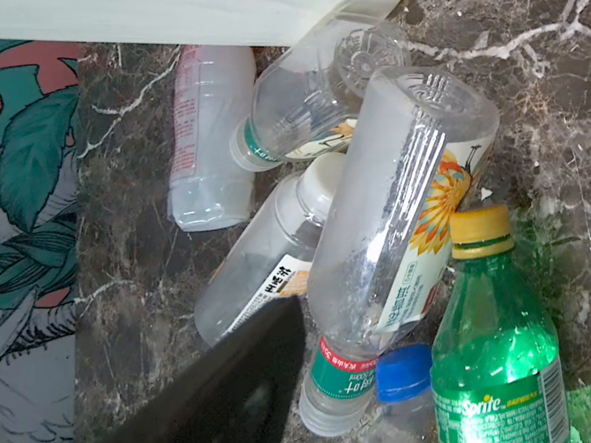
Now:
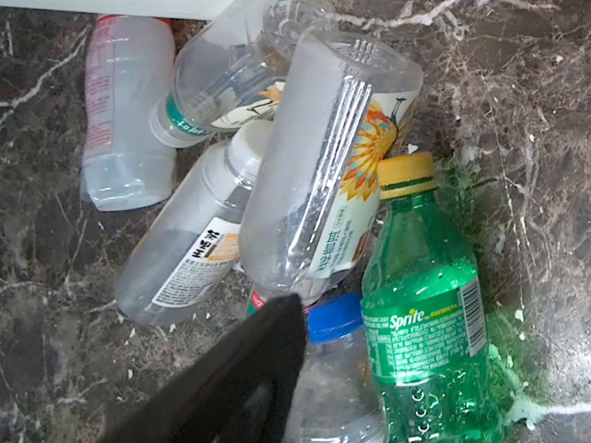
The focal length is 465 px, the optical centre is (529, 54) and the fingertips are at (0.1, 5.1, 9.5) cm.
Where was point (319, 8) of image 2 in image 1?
[392, 37]
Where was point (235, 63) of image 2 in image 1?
[307, 96]
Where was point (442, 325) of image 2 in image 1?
[520, 416]
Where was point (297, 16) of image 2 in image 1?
[370, 47]
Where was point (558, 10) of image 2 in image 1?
out of view
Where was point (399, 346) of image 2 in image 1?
[473, 437]
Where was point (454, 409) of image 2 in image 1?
out of view
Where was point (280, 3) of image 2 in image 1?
[353, 34]
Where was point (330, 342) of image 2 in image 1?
[397, 403]
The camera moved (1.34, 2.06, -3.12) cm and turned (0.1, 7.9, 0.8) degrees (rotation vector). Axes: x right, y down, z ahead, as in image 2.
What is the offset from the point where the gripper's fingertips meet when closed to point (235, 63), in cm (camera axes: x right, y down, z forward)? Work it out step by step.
Match in image 1: (307, 96)
Lens distortion: small
With the camera's turn undone = (307, 96) rotated by (-0.1, -7.9, -0.8) degrees = (223, 104)
Shift in y = 104 - 63 = 41 px
Pixels from centre = 104 - 54 = 50 px
Depth = (focal length · move down - pixels from centre · move ahead) / shift = (465 · 2.06 - 50 · (-3.12)) / 41 = (957.9 - (-156)) / 41 = 1113.9 / 41 = 27.2 cm
Right of the camera = (x - centre x) · depth / focal length = (235 - 529) · 27.2 / 465 = -17.2 cm
Down from the camera = (y - centre y) · depth / focal length = (63 - 54) · 27.2 / 465 = 0.5 cm
From the fingertips = (right, down, depth) - fingertips = (-17.2, 0.5, 27.2) - (0.1, 5.1, 9.5) = (-17.3, -4.6, 17.7) cm
Between the fingers? no
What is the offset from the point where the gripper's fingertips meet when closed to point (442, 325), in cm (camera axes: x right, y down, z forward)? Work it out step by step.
Match in image 1: (520, 416)
Lens distortion: small
With the camera's turn undone = (520, 416) rotated by (-0.1, -7.9, -0.8) degrees = (460, 422)
Shift in y = 422 - 325 = 97 px
Pixels from centre = 422 - 54 = 368 px
Depth = (focal length · move down - pixels from centre · move ahead) / shift = (465 · 2.06 - 368 · (-3.12)) / 97 = (957.9 - (-1148.16)) / 97 = 2106.06 / 97 = 21.7 cm
Right of the camera ≈ -4.1 cm
Down from the camera ≈ 11.7 cm
From the fingertips = (right, down, depth) - fingertips = (-4.1, 11.7, 21.7) - (0.1, 5.1, 9.5) = (-4.2, 6.6, 12.2) cm
Between the fingers? no
